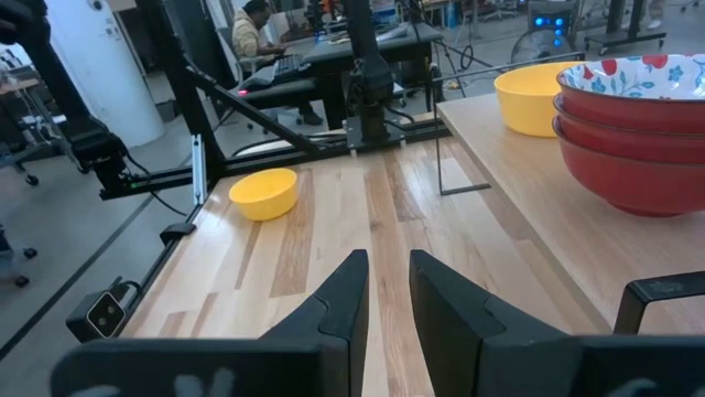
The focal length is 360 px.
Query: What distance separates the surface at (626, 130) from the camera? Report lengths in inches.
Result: 7.2 in
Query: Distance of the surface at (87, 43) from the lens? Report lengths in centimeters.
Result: 323.4 cm
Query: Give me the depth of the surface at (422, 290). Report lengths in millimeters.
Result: 90 mm
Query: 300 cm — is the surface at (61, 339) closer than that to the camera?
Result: Yes
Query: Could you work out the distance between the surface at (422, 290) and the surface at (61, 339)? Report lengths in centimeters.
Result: 218.8 cm
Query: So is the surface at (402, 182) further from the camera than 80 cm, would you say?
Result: No
